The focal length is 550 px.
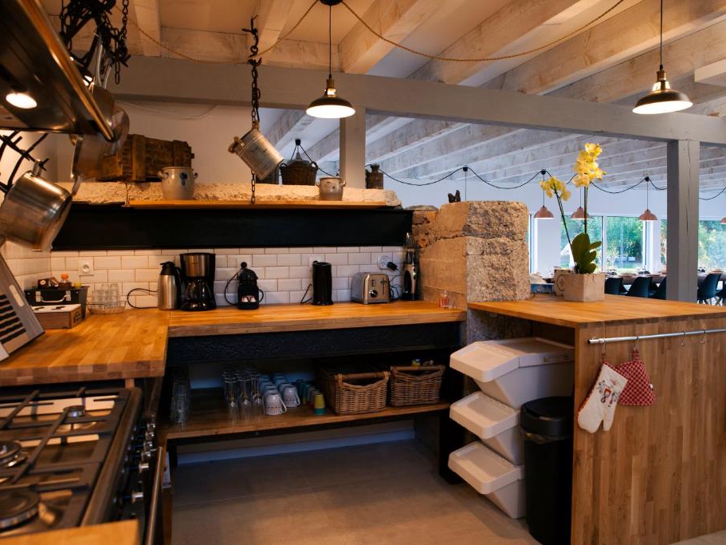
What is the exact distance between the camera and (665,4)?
3.44 metres

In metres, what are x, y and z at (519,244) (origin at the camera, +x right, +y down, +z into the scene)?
(0.88, -0.16, 3.08)

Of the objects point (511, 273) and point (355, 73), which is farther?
point (355, 73)

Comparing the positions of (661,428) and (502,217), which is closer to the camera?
(661,428)

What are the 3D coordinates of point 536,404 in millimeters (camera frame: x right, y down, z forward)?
(782, 592, 2462)

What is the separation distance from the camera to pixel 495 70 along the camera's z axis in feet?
15.5

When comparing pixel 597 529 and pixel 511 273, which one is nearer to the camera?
pixel 597 529

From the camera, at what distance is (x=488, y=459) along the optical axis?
264 cm

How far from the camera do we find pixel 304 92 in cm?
408

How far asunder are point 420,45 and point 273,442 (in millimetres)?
3038

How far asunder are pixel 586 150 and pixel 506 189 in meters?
8.64

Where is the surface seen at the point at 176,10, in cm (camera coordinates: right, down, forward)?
(-123, -173, 367)

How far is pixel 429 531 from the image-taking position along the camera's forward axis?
2503 mm

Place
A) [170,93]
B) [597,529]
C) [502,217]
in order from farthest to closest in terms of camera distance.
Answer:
[170,93]
[502,217]
[597,529]

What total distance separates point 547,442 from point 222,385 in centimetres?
188

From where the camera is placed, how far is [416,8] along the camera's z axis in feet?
10.1

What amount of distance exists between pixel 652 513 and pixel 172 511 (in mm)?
2200

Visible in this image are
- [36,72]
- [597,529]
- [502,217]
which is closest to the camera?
[36,72]

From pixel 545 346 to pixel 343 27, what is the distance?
2.64 metres

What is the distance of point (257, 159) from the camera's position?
3016 mm

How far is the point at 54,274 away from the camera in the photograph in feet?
10.2

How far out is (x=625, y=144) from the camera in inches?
296

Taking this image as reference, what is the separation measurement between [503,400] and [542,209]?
23.2 feet
